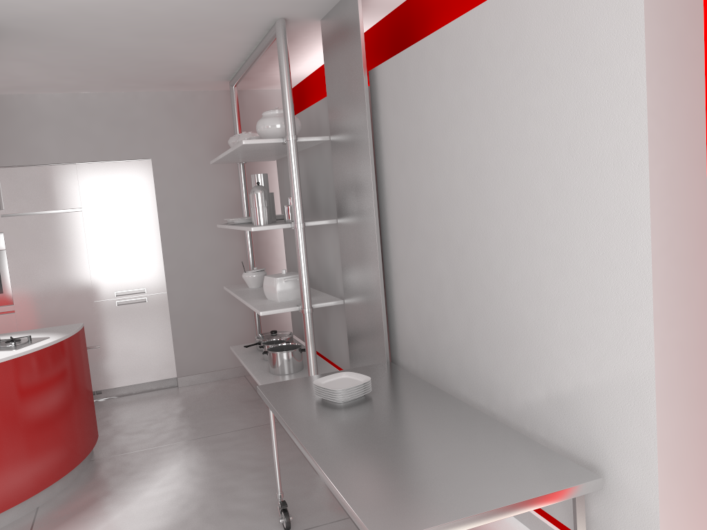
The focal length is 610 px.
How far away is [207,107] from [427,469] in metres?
4.30

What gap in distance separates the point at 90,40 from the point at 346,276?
2045 mm

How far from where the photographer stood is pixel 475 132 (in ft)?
7.56

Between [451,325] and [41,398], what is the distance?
2340mm

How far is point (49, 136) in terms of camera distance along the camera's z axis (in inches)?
197

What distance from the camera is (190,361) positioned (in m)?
5.52

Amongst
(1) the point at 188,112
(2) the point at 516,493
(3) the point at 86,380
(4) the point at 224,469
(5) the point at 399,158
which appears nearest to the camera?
(2) the point at 516,493

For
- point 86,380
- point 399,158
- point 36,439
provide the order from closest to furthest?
point 399,158 < point 36,439 < point 86,380

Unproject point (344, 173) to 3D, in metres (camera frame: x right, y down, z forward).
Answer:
(-0.05, -0.52, 3.49)

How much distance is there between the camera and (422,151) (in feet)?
8.94

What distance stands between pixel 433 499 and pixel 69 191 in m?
4.40

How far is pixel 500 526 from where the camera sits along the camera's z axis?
9.25ft

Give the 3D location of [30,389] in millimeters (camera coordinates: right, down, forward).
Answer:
(-1761, 678, 3333)

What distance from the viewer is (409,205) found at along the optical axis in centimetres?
291

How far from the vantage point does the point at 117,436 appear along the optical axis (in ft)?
14.4

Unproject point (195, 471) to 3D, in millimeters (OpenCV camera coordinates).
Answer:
(-950, 1245, 3685)

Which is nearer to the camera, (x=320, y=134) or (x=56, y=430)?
(x=56, y=430)

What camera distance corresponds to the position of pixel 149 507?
10.8 ft

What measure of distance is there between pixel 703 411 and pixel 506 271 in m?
0.77

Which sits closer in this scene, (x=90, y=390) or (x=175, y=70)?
(x=90, y=390)

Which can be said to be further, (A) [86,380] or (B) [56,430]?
(A) [86,380]

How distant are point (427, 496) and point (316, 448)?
0.54m

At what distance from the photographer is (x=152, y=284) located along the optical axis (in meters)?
5.36
